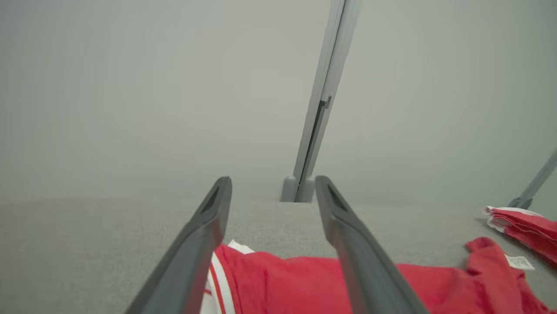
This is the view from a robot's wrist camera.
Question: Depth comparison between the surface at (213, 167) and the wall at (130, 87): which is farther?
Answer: The surface at (213, 167).

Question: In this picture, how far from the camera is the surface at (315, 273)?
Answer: 0.222 metres.

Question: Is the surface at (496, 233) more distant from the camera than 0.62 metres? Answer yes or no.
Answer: No.

